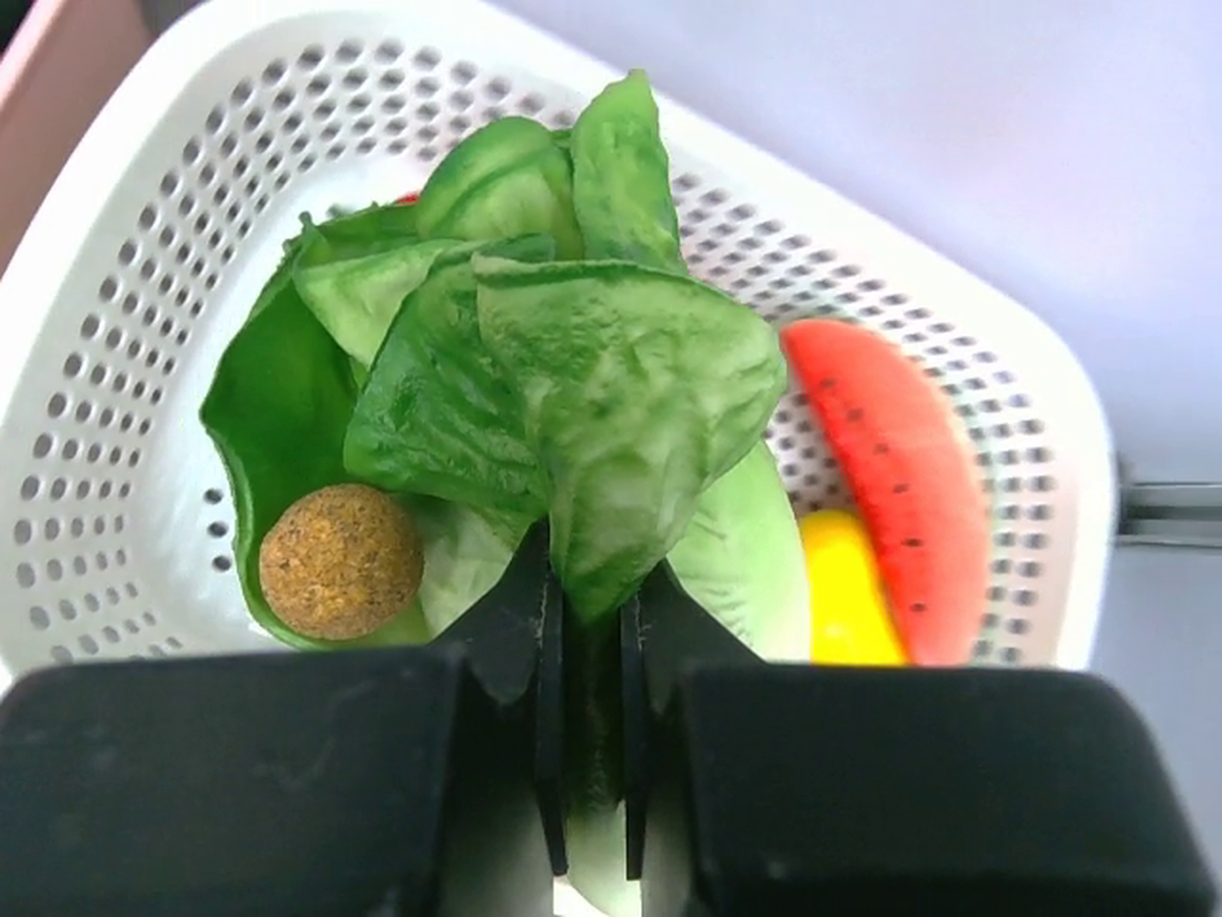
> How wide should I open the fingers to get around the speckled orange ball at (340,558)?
Roughly 1.0 inches.
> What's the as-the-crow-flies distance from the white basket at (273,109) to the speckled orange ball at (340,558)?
Roughly 6.7 inches.
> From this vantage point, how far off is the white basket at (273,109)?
Roughly 8.9 inches.
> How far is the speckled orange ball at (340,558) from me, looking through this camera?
Roughly 4.9 inches.
